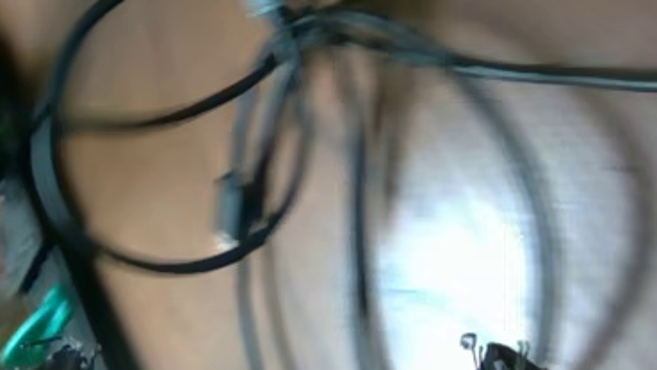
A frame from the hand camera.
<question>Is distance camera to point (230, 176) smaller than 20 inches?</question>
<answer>yep</answer>
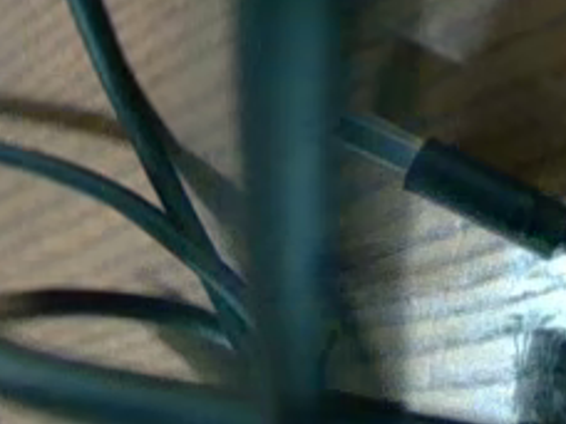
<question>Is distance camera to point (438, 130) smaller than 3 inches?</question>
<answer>nope</answer>
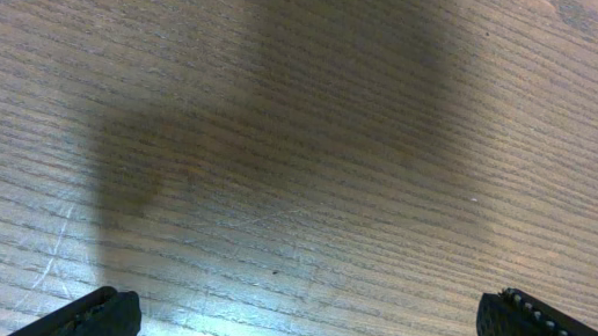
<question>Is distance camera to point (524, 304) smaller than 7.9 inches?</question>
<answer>yep</answer>
